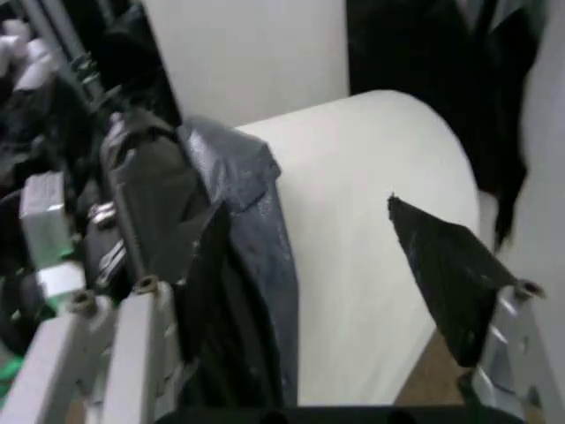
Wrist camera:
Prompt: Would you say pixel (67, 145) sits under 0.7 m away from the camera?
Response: no

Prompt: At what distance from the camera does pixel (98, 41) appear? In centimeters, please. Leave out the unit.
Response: 106.4

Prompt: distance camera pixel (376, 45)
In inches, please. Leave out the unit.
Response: 14.8

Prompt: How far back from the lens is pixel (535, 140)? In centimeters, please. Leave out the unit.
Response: 35.2

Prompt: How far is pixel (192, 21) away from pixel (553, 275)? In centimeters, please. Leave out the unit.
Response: 78.0

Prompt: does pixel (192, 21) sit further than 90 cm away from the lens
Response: no

